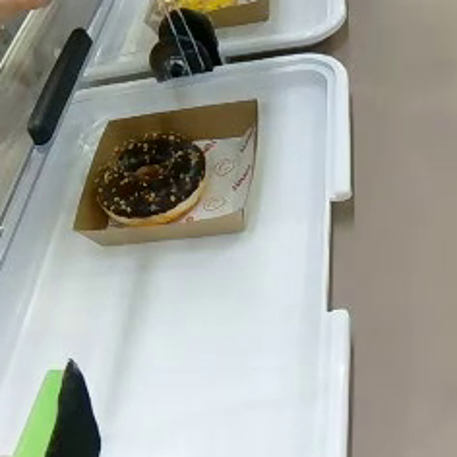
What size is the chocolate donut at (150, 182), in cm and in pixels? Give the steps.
Real size ≈ 9.0 cm
Edges: (97, 180), (204, 180)
Size in pixels = 204 − 97 = 107 px
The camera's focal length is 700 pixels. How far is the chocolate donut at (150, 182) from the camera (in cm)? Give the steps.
Depth = focal length × real size ÷ size in pixels = 700 × 9.0 ÷ 107 = 58.9 cm
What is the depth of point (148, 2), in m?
0.789
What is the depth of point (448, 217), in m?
0.492
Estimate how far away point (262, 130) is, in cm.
60.1
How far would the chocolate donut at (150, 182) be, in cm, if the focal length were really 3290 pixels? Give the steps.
Depth = focal length × real size ÷ size in pixels = 3290 × 9.0 ÷ 107 = 276.7 cm
